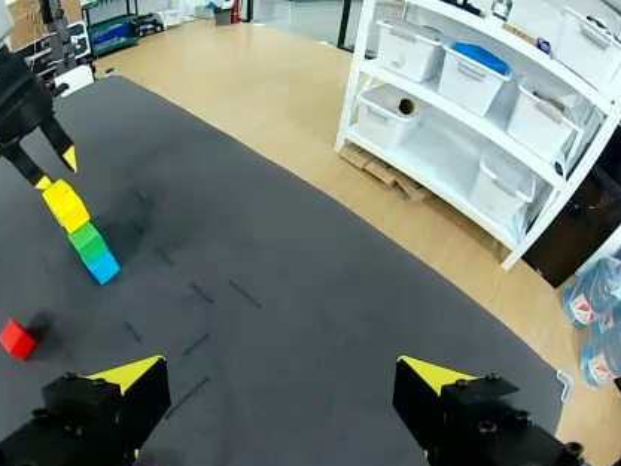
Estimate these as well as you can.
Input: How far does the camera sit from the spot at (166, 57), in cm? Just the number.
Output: 244.9
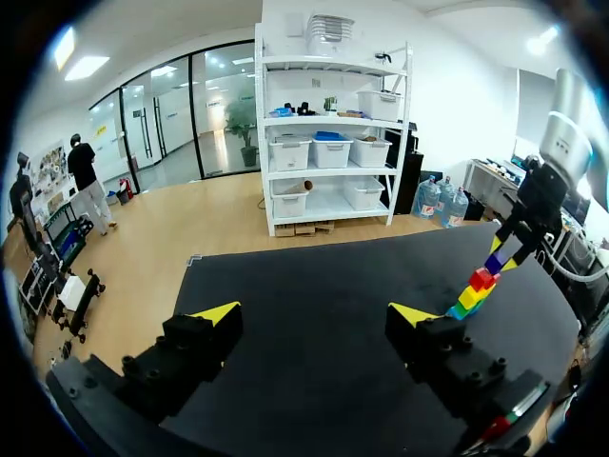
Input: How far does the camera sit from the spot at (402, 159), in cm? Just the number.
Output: 151.5
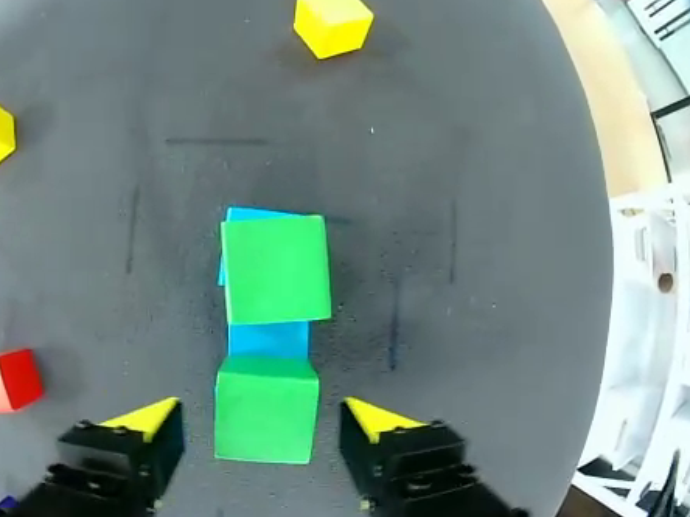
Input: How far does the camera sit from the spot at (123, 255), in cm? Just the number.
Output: 12.8
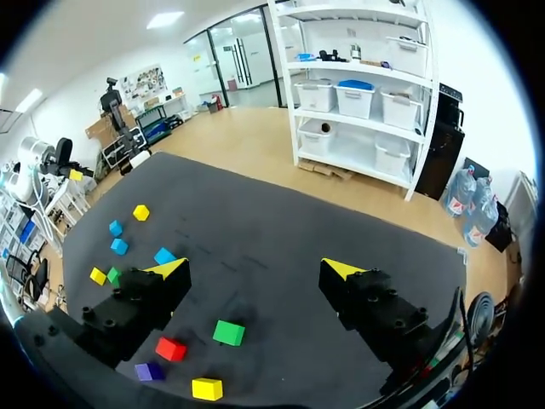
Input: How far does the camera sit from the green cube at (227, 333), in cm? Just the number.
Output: 17.9
